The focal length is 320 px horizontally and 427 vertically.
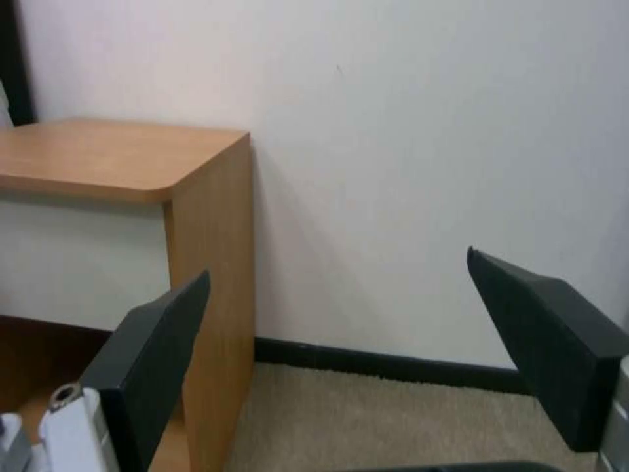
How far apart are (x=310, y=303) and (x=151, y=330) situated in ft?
2.300

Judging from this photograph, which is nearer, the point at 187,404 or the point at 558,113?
the point at 187,404

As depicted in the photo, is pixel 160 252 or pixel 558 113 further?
pixel 558 113

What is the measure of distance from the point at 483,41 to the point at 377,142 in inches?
9.20

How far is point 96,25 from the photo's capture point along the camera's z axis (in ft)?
2.115

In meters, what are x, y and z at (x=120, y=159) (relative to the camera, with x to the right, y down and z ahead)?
(-0.274, -0.078, 0.443)

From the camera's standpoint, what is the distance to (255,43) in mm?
630

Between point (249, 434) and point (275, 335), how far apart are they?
0.634 ft

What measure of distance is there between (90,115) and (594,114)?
1.035 meters

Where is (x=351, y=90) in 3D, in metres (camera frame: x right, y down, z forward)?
(0.071, -0.215, 0.637)

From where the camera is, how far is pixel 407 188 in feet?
2.233

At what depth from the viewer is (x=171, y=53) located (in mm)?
648

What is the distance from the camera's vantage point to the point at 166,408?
0.296 feet

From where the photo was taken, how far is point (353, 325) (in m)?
0.786

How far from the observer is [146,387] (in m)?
0.081

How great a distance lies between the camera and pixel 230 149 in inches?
22.07

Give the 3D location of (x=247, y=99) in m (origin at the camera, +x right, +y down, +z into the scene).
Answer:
(-0.142, -0.208, 0.660)

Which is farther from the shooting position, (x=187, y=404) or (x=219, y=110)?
(x=219, y=110)

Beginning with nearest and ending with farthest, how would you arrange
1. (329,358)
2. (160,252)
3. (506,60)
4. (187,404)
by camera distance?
(160,252) → (187,404) → (506,60) → (329,358)

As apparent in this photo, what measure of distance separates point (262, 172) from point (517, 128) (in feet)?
1.714

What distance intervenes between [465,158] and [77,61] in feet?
2.707

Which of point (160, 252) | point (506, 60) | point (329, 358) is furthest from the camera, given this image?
point (329, 358)

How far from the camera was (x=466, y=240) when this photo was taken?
69.9 centimetres
